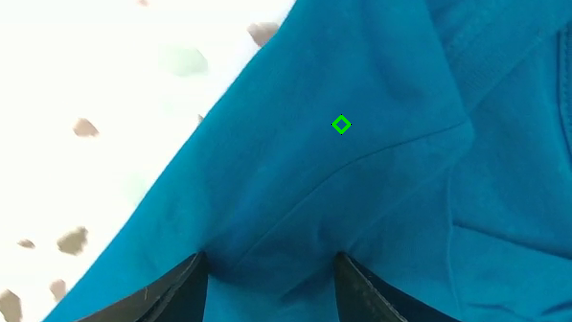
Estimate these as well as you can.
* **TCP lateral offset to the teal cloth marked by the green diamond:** Right: 2.5 centimetres
